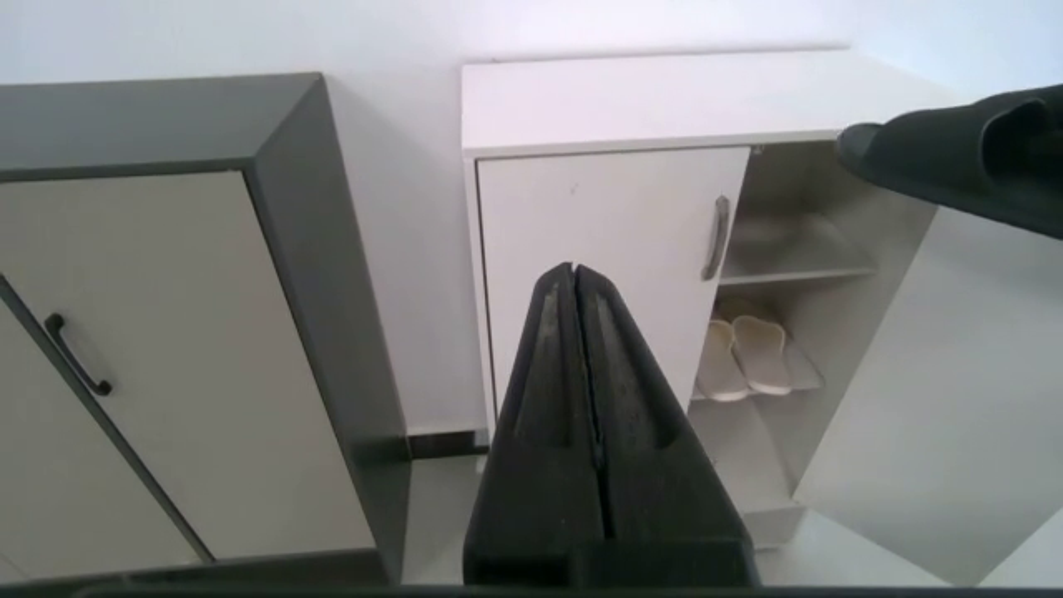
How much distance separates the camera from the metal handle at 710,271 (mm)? 483
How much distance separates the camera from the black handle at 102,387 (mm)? 498
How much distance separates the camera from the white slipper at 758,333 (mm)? 744
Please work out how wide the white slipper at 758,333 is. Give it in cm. 6.4
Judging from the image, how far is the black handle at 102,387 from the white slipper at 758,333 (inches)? 29.4
